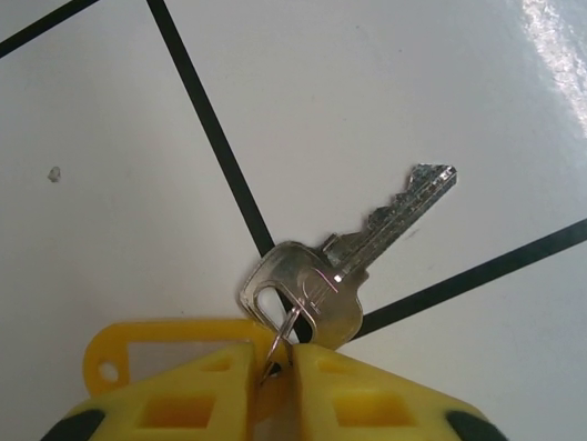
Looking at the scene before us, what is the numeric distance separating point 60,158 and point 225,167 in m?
0.043

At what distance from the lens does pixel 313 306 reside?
3.79 inches

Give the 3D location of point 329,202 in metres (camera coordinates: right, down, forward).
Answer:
(0.008, -0.004, 0.097)

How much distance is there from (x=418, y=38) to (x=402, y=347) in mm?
67

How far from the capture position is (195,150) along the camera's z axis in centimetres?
10.1

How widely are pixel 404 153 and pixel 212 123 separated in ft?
0.144

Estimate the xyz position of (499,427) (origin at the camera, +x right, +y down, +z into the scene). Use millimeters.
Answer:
(42, 42, 92)

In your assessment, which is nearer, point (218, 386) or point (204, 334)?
point (218, 386)

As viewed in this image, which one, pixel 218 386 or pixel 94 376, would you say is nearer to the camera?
pixel 218 386

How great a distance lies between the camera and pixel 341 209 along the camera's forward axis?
3.81 inches

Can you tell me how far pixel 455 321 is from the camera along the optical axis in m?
0.094

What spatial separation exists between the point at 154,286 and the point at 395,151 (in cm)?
6.2

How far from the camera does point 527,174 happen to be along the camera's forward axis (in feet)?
0.304

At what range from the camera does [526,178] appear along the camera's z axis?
0.304ft

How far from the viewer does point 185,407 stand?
0.239 feet

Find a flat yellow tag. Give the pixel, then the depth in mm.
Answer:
[154,337], 100 mm

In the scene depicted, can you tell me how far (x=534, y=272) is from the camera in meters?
0.092
